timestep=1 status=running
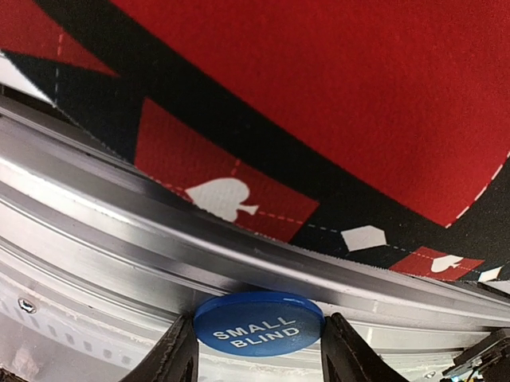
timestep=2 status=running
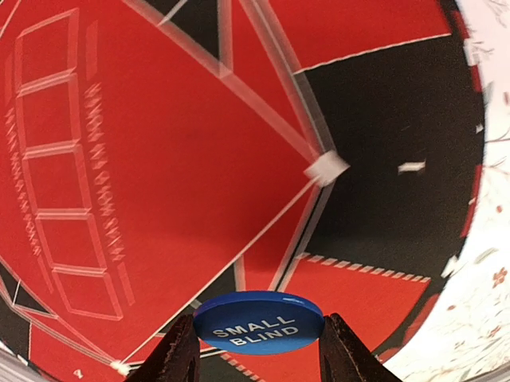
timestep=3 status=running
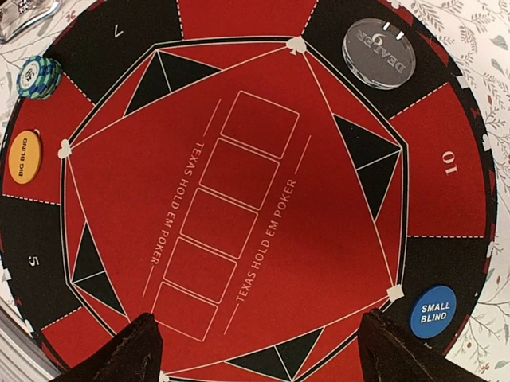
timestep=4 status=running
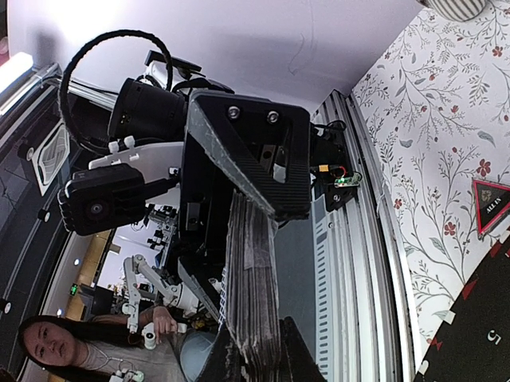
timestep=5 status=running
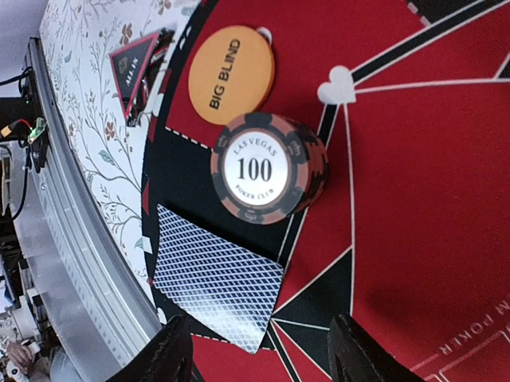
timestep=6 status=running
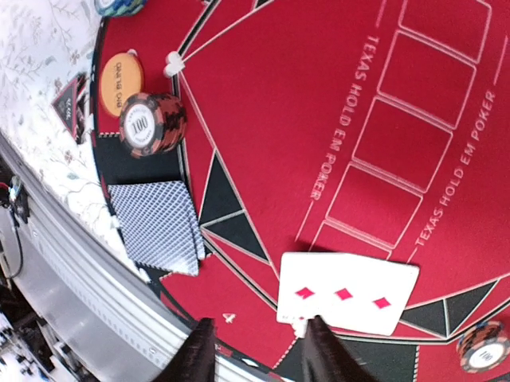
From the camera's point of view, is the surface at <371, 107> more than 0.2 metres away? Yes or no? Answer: no
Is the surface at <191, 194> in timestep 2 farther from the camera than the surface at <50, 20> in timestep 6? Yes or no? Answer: no
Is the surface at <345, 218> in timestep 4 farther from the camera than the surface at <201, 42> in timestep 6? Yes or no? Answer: yes
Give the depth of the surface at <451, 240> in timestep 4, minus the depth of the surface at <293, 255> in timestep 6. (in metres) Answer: 0.075 metres
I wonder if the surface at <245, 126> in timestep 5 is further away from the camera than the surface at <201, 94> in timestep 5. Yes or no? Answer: no
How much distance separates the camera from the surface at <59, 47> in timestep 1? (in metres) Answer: 0.038 metres
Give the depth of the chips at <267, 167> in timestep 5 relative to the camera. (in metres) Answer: 0.091 metres
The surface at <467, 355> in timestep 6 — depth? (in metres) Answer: 0.120 metres
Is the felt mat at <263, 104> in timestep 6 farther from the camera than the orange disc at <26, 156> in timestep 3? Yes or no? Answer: no
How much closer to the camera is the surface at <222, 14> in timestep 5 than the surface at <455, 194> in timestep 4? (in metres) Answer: 0.128 metres
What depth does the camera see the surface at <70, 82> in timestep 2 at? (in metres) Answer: 0.108 metres
